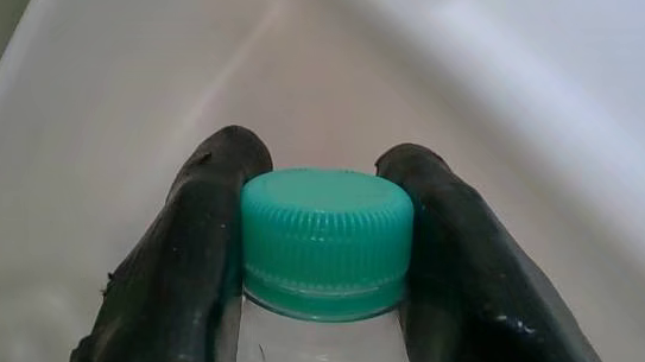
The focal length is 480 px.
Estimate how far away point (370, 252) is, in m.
0.069
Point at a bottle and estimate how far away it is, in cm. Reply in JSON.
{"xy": [299, 207], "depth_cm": 7.1}
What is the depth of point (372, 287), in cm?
7.1
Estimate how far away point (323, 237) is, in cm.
6.8
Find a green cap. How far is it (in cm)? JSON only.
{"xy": [327, 233], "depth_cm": 6.8}
